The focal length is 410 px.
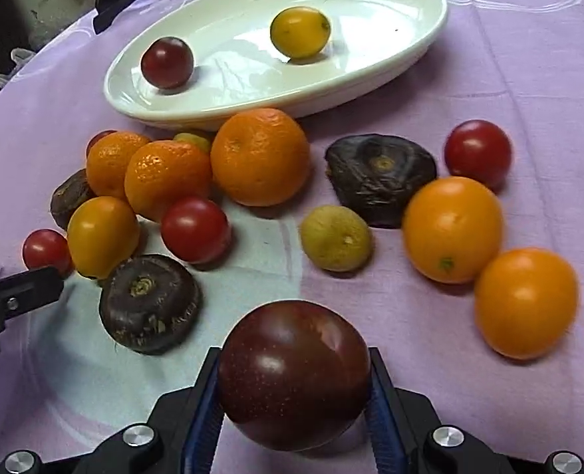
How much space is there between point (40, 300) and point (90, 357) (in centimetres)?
3.8

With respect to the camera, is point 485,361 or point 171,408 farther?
point 485,361

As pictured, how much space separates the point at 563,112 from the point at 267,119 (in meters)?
0.164

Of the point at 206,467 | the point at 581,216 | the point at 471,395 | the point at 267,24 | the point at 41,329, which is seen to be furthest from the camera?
the point at 267,24

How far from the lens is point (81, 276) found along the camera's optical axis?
0.656 feet

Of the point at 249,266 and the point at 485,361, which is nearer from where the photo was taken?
the point at 485,361

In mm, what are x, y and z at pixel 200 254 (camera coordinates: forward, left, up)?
(171, 39, -7)

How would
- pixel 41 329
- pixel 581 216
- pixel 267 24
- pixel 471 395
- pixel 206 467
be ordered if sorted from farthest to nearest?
pixel 267 24
pixel 41 329
pixel 581 216
pixel 471 395
pixel 206 467

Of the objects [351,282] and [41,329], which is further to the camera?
[41,329]

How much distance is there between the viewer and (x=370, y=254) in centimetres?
16.4

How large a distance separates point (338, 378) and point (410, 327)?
56mm

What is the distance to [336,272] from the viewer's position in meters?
0.163

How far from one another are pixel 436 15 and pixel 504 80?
0.062 meters

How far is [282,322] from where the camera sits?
0.102m

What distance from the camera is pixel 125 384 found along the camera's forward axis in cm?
15.3

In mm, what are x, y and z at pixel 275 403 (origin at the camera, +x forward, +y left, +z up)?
(91, 4, -39)

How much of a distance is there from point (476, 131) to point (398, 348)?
97 millimetres

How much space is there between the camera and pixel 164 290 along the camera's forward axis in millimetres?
157

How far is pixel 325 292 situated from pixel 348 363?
0.208 ft

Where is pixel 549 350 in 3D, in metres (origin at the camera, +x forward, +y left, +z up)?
(0.119, -0.090, -0.038)

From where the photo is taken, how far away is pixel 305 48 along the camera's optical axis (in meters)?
0.252

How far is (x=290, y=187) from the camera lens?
0.178 m

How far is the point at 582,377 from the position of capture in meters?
0.108
